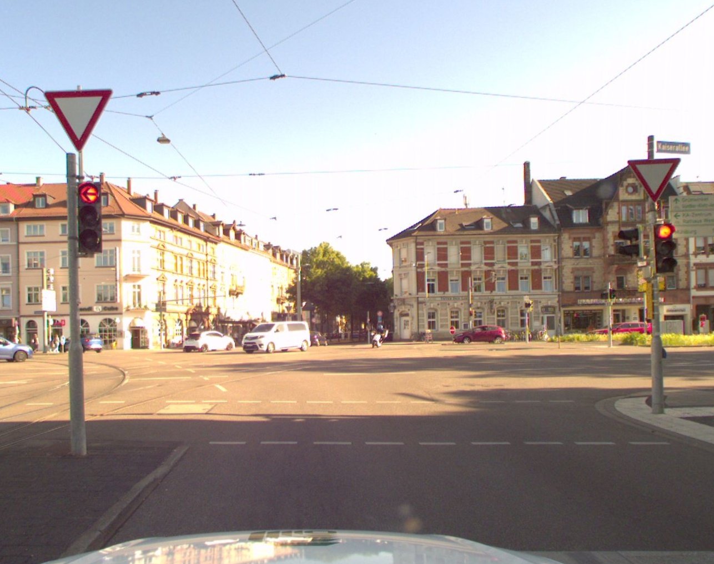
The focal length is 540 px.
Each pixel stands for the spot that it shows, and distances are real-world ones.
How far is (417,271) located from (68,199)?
54.0 m

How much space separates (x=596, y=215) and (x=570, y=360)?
45.0 meters

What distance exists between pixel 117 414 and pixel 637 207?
6350 centimetres

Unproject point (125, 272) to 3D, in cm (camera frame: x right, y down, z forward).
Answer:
(-2511, -108, 5533)

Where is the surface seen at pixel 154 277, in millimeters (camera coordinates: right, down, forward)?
(-23052, -497, 58283)

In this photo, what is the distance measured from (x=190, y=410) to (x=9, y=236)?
57.4 metres

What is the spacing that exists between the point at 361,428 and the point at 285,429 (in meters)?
1.14

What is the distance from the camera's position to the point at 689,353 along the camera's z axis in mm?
25033

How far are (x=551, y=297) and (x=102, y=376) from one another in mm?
52552

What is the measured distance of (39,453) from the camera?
18.8 ft

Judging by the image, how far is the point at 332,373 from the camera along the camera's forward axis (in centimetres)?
1668

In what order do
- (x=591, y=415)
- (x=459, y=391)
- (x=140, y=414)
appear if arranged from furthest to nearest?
(x=459, y=391), (x=591, y=415), (x=140, y=414)

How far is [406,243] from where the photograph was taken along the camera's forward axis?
60.0 metres

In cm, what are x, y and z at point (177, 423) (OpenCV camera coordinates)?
(-274, 212, 775)

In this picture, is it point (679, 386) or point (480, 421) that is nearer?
point (480, 421)

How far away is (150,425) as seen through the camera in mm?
7541

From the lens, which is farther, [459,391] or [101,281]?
[101,281]

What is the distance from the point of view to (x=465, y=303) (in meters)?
59.5

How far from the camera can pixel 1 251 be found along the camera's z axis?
53996 mm

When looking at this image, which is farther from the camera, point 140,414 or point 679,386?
point 679,386

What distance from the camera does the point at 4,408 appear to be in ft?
30.5

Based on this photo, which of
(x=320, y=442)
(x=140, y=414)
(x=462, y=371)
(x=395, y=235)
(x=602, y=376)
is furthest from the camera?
(x=395, y=235)

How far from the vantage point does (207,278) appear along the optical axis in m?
72.0
